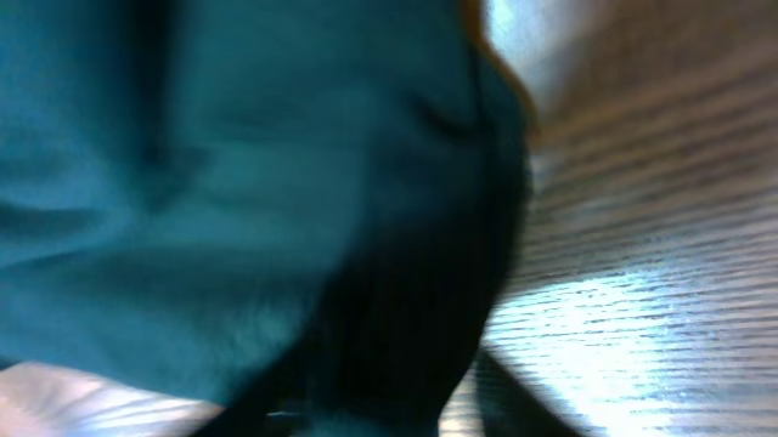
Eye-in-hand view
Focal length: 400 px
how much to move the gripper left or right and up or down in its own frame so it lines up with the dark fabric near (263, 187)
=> left by 3.4 cm; up by 3.4 cm
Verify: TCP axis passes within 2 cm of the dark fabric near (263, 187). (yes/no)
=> no
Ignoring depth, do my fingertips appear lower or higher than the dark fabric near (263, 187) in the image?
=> lower
